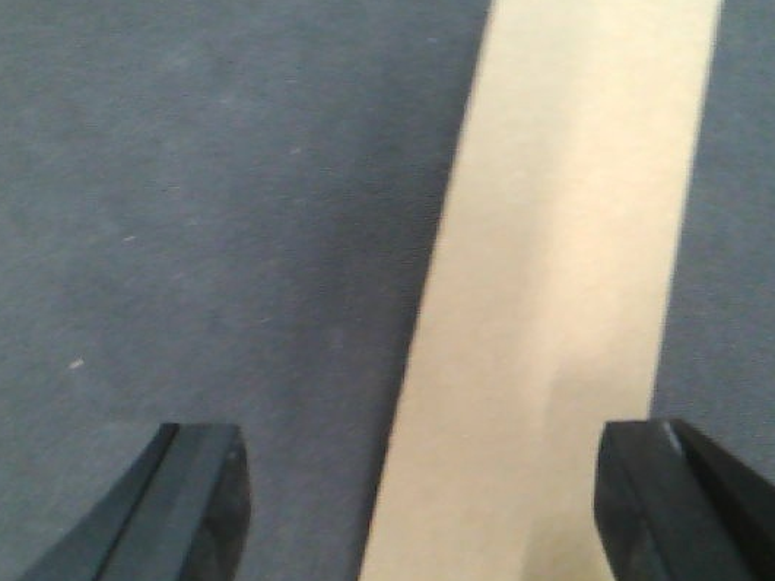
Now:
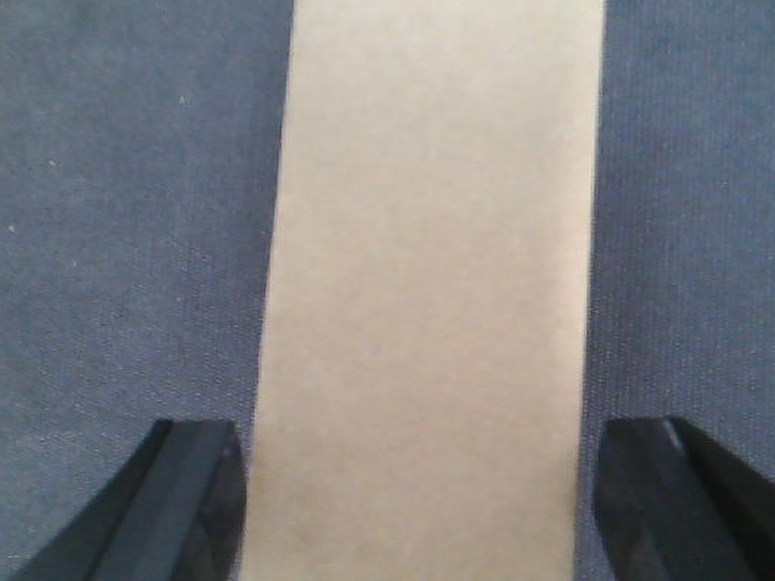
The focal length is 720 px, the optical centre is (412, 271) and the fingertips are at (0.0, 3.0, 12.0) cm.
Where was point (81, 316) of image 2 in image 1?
[178, 322]
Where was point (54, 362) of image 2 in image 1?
[147, 359]
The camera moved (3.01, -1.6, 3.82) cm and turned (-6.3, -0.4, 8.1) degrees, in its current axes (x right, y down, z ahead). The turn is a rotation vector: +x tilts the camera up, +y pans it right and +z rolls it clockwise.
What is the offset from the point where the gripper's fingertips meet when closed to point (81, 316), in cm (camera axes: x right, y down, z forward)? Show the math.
In image 1: (178, 322)
Lens distortion: small
Without the rotation = (178, 322) rotated by (6.3, 0.4, -8.1) degrees = (188, 275)
Disparity in x = 188 - 81 = 107 px
Pixels from centre = 188 - 412 = -224 px
Depth = (focal length * move right - pixels from centre * move ahead) / disparity = (720 * 3.01 - (-224) * 3.82) / 107 = (2167.2 - (-855.68)) / 107 = 3022.88 / 107 = 28.3 cm
Right of the camera = (x - centre x) * depth / focal length = (81 - 412) * 28.3 / 720 = -13.0 cm
Down from the camera = (y - centre y) * depth / focal length = (316 - 271) * 28.3 / 720 = 1.8 cm
Offset = (right, down, depth) - fingertips = (-13.0, 1.8, 28.3) - (0.0, 3.0, 12.0) = (-13.0, -1.2, 16.3) cm
Is that point where the fingertips would close? no
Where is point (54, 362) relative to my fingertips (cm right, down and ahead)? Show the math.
In image 1: (147, 359)
Lens distortion: small
Without the rotation = (147, 359) rotated by (6.3, 0.4, -8.1) degrees = (165, 315)
Disparity in x = 165 - 54 = 111 px
Pixels from centre = 165 - 412 = -247 px
Depth = (focal length * move right - pixels from centre * move ahead) / disparity = (720 * 3.01 - (-247) * 3.82) / 111 = (2167.2 - (-943.54)) / 111 = 3110.74 / 111 = 28.0 cm
Right of the camera = (x - centre x) * depth / focal length = (54 - 412) * 28.0 / 720 = -13.9 cm
Down from the camera = (y - centre y) * depth / focal length = (362 - 271) * 28.0 / 720 = 3.5 cm
Offset = (right, down, depth) - fingertips = (-13.9, 3.5, 28.0) - (0.0, 3.0, 12.0) = (-13.9, 0.5, 16.0) cm
Is that point where the fingertips would close? no
